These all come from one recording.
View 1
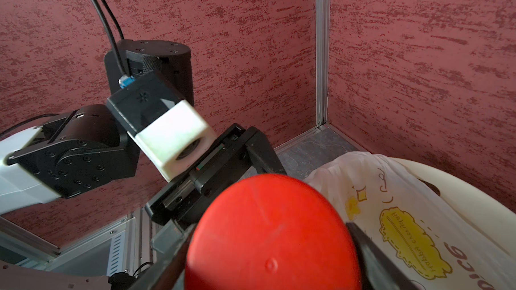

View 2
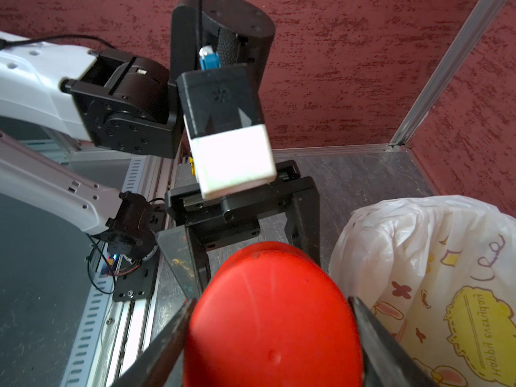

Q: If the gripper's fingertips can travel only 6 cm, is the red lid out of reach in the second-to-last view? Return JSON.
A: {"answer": false}
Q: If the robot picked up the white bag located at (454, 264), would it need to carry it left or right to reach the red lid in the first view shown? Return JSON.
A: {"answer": "left"}
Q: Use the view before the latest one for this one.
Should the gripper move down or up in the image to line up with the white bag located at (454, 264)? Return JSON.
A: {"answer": "down"}
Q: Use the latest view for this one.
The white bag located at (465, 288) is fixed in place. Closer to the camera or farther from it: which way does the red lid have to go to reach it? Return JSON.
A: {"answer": "farther"}
